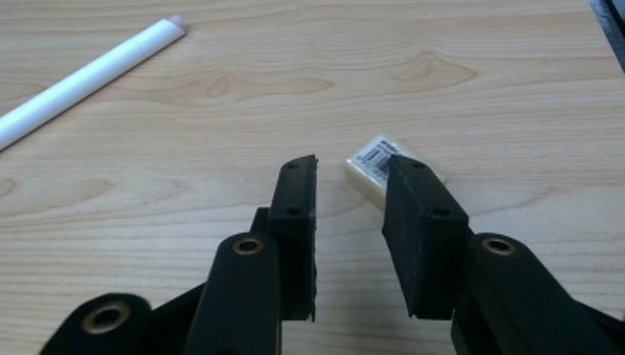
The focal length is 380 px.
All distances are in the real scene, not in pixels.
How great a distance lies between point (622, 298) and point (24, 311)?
0.21 meters

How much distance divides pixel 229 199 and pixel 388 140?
68 mm

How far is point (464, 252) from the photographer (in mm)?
74

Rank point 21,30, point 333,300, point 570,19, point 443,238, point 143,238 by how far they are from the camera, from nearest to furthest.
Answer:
1. point 443,238
2. point 333,300
3. point 143,238
4. point 570,19
5. point 21,30

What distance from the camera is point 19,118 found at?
0.18m

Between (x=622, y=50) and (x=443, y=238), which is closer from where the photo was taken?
(x=443, y=238)

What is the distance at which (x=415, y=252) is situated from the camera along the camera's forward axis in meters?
0.08

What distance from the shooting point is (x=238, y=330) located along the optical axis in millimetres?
53

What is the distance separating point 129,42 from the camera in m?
0.20

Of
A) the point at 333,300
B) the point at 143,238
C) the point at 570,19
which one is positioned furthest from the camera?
the point at 570,19

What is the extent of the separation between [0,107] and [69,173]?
77 mm

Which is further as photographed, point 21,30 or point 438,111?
point 21,30

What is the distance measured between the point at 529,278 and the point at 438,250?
0.057ft

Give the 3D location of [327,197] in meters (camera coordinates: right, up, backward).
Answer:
(0.006, -0.008, -0.149)

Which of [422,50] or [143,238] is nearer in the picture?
[143,238]

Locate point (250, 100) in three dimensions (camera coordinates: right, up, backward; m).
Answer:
(-0.030, 0.038, -0.183)

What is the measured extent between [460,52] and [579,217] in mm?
93

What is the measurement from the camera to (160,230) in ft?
0.50

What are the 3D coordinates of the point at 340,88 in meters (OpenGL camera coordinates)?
(0.013, 0.043, -0.179)

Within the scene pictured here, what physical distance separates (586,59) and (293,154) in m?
0.14

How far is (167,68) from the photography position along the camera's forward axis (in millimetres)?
204

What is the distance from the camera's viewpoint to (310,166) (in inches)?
4.06

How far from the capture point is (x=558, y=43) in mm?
175
